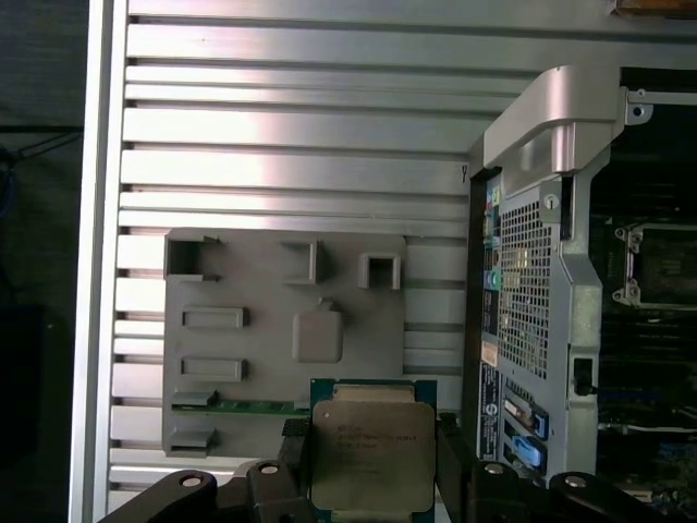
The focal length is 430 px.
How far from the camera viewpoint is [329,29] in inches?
15.96

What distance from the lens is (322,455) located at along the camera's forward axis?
0.492 ft

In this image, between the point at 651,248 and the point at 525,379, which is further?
the point at 651,248

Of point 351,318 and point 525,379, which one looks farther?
point 351,318

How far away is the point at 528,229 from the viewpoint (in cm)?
29.0

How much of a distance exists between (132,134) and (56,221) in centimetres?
108.2

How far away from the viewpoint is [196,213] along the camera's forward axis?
40.4 centimetres

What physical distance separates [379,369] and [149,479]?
0.237 metres

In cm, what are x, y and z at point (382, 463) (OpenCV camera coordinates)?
(1.3, 6.8, 14.9)

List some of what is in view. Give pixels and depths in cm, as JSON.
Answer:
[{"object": "thin green circuit strip", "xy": [251, 406], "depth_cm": 37.9}]

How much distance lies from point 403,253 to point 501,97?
0.174 meters

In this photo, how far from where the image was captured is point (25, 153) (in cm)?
116.4

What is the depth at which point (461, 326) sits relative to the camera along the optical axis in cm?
40.0

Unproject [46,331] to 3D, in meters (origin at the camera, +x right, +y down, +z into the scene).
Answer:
(-0.879, 0.193, 1.253)

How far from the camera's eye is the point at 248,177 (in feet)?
1.323

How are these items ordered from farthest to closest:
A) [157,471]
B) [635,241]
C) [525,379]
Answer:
1. [157,471]
2. [635,241]
3. [525,379]

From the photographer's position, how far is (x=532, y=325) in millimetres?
279
